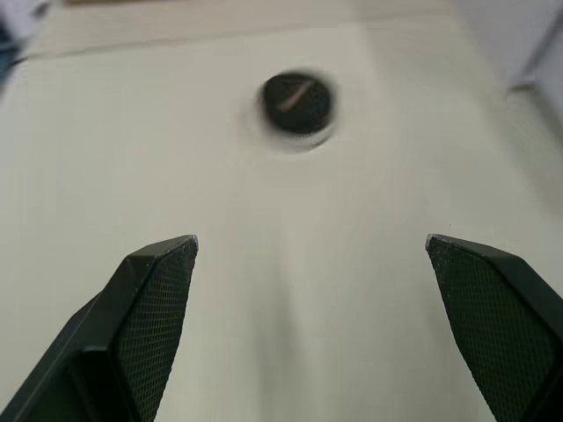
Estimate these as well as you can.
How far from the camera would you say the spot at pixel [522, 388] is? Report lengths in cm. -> The spot at pixel [522, 388] sits about 6.3 centimeters away.
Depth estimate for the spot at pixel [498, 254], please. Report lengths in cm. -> I'd estimate 7.7 centimeters.
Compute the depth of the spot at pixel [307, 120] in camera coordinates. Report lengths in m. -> I'd say 0.227 meters.
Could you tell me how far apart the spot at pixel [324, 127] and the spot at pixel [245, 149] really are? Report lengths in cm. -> ~5.8 centimeters
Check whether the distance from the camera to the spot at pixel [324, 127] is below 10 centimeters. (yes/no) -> No
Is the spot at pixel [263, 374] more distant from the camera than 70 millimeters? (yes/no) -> Yes
